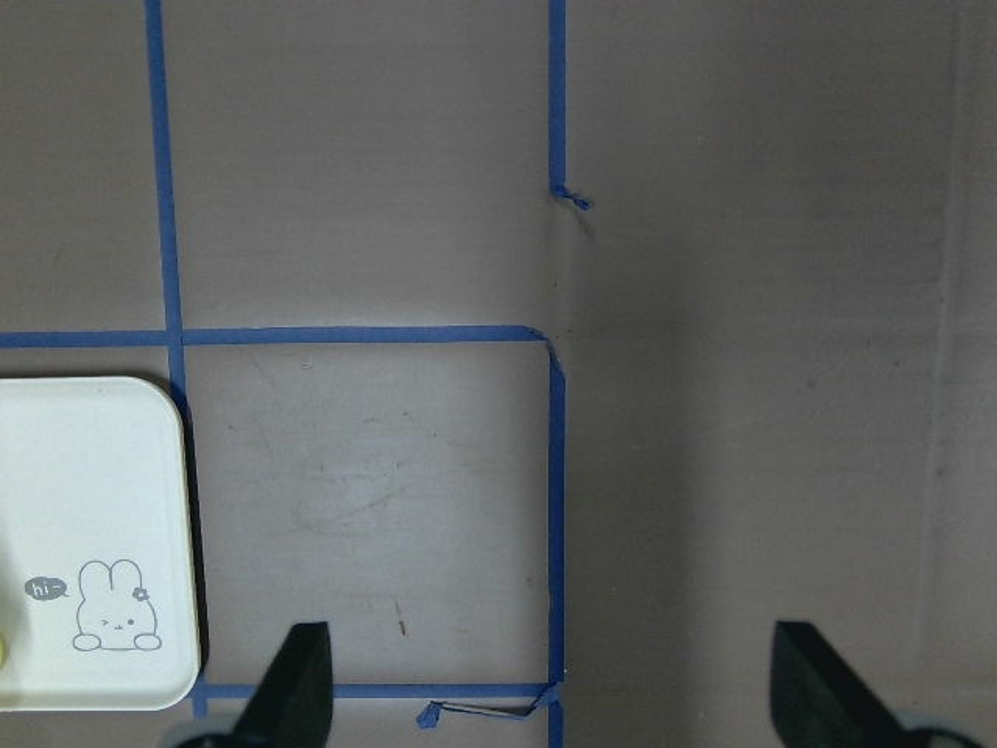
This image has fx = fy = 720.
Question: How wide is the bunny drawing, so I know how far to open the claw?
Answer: roughly 4.7 cm

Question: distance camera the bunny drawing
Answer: 47.8 cm, roughly.

